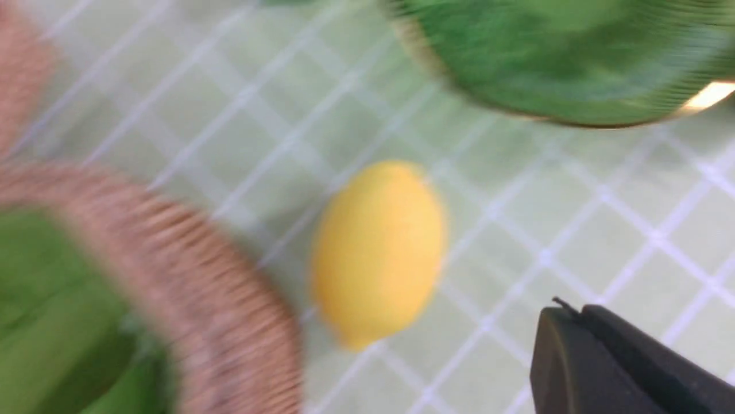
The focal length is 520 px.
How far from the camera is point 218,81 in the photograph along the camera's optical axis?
1.029 feet

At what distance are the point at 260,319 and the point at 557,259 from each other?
17.1 cm

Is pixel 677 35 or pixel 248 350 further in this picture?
pixel 677 35

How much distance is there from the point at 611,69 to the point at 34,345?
350 millimetres

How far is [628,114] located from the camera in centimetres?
27.3

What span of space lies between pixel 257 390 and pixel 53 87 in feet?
0.825

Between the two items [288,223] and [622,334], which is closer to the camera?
[622,334]

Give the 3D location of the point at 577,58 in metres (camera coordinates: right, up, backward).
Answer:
(0.121, 0.090, -0.304)

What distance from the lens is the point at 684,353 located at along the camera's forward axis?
0.281m

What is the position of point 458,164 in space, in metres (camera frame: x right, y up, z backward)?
(0.051, 0.028, -0.300)

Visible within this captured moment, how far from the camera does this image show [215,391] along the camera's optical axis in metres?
0.168

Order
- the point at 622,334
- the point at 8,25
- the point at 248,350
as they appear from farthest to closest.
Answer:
the point at 8,25, the point at 248,350, the point at 622,334

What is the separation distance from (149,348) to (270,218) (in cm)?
9.3

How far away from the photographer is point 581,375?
9.0cm

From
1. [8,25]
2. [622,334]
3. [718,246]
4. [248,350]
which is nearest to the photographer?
[622,334]

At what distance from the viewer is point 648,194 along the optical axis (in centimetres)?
29.4

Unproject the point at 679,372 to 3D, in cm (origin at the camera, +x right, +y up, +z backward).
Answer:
(5.4, -2.8, -9.1)

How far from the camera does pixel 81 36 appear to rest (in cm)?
32.1

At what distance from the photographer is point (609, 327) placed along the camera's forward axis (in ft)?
0.340

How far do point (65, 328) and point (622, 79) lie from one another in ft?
1.094

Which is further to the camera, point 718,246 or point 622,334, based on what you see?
point 718,246

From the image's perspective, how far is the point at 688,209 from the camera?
29.2 centimetres

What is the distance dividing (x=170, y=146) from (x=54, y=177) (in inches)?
5.03
